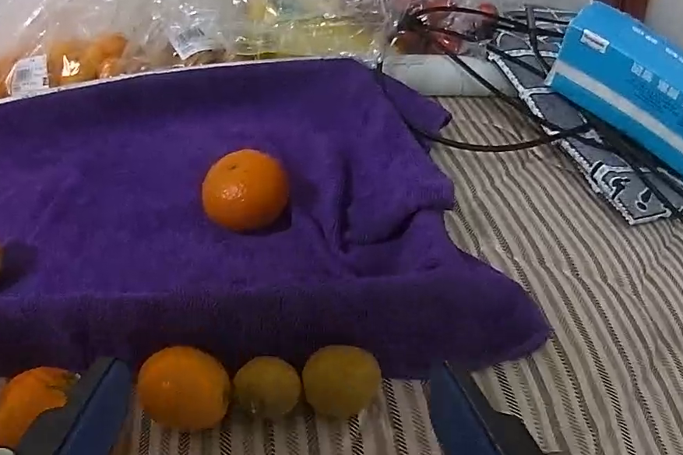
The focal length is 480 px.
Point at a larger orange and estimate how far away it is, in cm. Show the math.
Pixel: (246, 188)
Endpoints: (200, 191), (290, 191)
Span in the image = 290 - 200 = 90 px
Physical span ≈ 4.4 cm
Distance = focal length * physical span / span in the image = 480 * 4.4 / 90 = 23.5 cm
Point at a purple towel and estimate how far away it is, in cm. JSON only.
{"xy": [145, 207], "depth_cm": 26.2}
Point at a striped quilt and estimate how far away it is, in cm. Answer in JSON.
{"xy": [620, 332], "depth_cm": 17.9}
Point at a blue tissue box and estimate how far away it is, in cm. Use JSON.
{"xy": [659, 98], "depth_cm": 22.1}
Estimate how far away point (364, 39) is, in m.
0.31
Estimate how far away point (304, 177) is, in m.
0.27
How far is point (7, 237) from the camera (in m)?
0.25
